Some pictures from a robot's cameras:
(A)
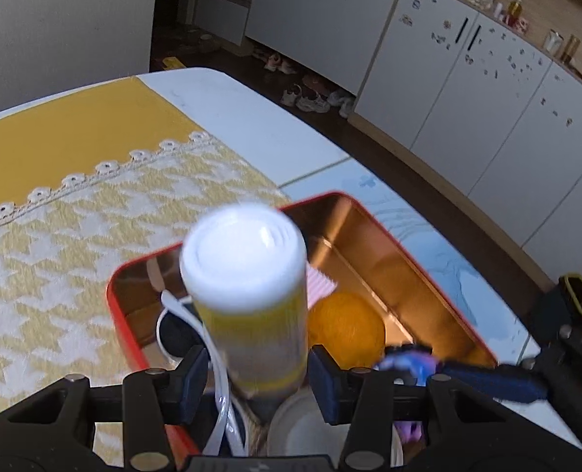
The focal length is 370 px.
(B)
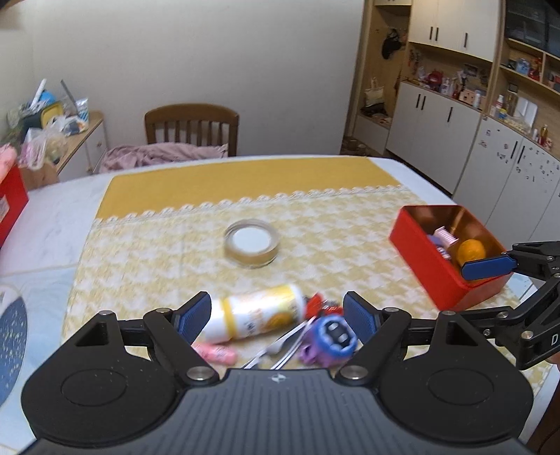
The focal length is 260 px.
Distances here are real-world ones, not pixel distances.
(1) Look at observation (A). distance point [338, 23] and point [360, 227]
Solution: Approximately 198.9 centimeters.
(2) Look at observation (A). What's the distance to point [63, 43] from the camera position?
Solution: Around 83.6 centimeters.
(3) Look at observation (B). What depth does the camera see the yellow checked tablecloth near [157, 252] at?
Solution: Looks like 34.9 centimeters.
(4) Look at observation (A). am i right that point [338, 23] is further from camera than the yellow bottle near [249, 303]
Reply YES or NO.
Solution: YES
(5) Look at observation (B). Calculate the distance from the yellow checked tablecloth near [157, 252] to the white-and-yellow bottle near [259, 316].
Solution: 19.4 centimeters or so.
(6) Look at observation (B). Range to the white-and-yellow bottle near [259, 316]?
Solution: I'd estimate 24.5 centimeters.
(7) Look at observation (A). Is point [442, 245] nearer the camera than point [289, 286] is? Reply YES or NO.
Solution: NO
